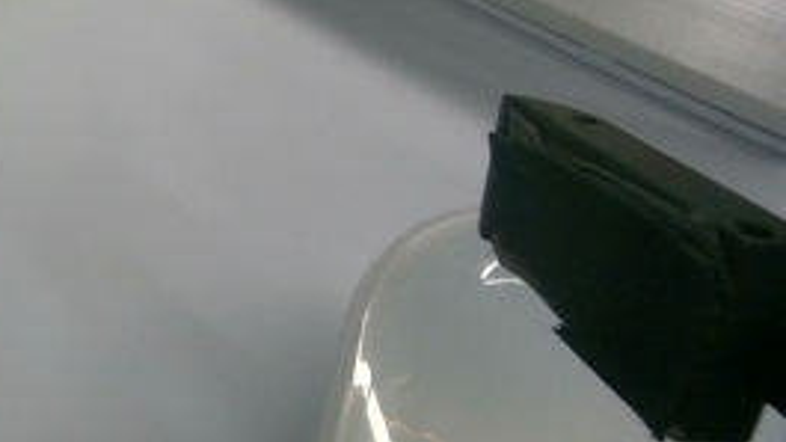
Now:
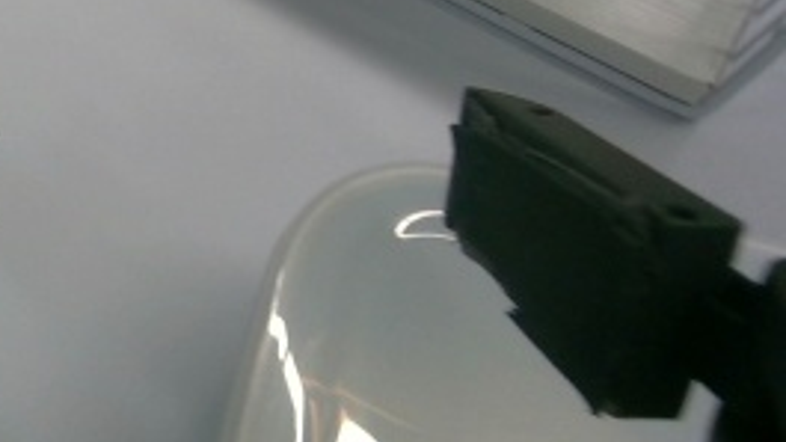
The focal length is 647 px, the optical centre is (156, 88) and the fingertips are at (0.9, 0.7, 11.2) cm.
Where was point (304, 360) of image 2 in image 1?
[386, 399]
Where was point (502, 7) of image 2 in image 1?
[580, 39]
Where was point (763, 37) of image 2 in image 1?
out of view
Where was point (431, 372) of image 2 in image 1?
[522, 421]
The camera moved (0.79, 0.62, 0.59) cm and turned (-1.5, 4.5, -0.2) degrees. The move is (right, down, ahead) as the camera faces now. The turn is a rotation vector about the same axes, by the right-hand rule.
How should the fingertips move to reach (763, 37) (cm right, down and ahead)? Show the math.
Match in image 1: out of view, so can't triangulate
Depth by eye ≈ 20.7 cm
Right of the camera ≈ 19.6 cm
Down from the camera ≈ -1.7 cm
From the fingertips = (right, down, depth) - fingertips = (19.6, -1.7, 20.7) - (0.9, 0.7, 11.2) = (18.7, -2.4, 9.5) cm
Between the fingers? no
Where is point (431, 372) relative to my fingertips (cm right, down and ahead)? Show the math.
Match in image 1: (522, 421)
Lens distortion: small
Corrected for the turn = (522, 421) rotated by (1.5, -4.5, 0.2) degrees = (453, 388)
Shift in x = 453 - 431 = 22 px
Pixels from centre = 453 - 156 = 297 px
Depth = (focal length · move right - pixels from centre · move ahead) / shift = (647 · 0.79 - 297 · 0.59) / 22 = (511.13 - 175.23) / 22 = 335.9 / 22 = 15.3 cm
Right of the camera = (x - centre x) · depth / focal length = (431 - 156) · 15.3 / 647 = 6.5 cm
Down from the camera = (y - centre y) · depth / focal length = (372 - 88) · 15.3 / 647 = 6.7 cm
From the fingertips = (right, down, depth) - fingertips = (6.5, 6.7, 15.3) - (0.9, 0.7, 11.2) = (5.6, 6.0, 4.1) cm
Between the fingers? no
